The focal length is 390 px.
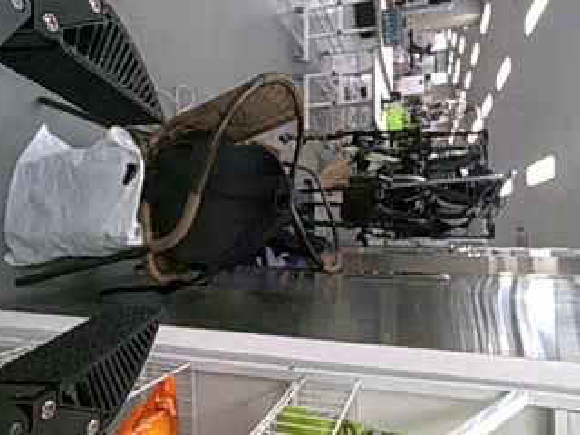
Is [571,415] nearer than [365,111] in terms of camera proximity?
Yes

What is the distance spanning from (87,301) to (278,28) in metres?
2.969

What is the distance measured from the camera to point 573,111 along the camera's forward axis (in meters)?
3.990

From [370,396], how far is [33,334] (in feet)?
2.028

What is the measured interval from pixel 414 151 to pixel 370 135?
0.364 metres

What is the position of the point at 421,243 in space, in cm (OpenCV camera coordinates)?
(90.2, 18.0, 267.3)

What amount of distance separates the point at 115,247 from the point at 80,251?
0.375 ft

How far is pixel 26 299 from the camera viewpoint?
1106 millimetres

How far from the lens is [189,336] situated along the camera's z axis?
69.5 cm

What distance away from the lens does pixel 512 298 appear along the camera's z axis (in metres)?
1.043

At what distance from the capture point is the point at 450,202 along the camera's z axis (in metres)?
2.278

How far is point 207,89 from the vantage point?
7.370 ft

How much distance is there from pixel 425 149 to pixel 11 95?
2.089 metres

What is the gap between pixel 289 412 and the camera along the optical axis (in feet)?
1.719

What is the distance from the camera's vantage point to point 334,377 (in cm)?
56.4

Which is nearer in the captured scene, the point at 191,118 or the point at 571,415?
the point at 571,415

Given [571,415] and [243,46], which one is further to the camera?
[243,46]

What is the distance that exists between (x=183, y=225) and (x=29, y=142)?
0.656 meters

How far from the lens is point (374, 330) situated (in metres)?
0.748

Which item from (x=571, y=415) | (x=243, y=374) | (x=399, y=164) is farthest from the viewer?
(x=399, y=164)

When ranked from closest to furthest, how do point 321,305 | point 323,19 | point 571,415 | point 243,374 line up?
1. point 571,415
2. point 243,374
3. point 321,305
4. point 323,19

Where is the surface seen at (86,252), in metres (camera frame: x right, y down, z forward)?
(-0.528, 0.092, 1.029)

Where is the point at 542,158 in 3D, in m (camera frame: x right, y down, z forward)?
(3.178, -0.742, 4.823)
